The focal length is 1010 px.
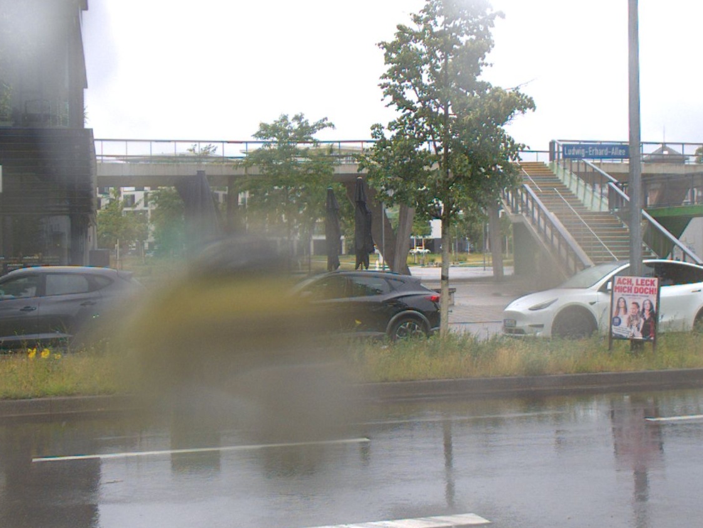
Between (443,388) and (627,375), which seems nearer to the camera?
(443,388)

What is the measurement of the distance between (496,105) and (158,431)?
648cm

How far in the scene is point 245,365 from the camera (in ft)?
45.4

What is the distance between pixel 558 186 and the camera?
50.4 m

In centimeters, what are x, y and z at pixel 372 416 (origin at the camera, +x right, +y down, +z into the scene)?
(26, 186, 1301)

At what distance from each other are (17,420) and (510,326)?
8113 millimetres

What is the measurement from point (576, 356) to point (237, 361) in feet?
15.1

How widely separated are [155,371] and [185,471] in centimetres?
318

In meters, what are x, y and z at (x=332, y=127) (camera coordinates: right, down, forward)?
(-0.93, -6.20, 48.12)

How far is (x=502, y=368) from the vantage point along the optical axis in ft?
44.3

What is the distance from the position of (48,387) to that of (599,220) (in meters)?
32.2

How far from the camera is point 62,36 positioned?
29.9m

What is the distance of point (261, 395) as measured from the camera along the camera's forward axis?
12152 mm

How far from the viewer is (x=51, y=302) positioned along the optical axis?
1670 centimetres

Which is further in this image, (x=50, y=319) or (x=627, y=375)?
(x=50, y=319)

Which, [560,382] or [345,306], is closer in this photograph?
[560,382]

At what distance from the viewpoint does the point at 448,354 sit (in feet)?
47.0

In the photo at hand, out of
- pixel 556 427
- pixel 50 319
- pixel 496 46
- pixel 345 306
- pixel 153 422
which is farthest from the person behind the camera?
pixel 345 306

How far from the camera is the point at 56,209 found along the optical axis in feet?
90.4

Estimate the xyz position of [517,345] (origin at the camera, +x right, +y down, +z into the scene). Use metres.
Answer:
(2.60, 1.23, 16.14)

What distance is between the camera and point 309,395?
12.3 m

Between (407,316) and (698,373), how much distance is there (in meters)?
5.88

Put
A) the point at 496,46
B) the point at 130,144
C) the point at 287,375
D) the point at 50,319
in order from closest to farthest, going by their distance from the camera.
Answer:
1. the point at 287,375
2. the point at 496,46
3. the point at 50,319
4. the point at 130,144
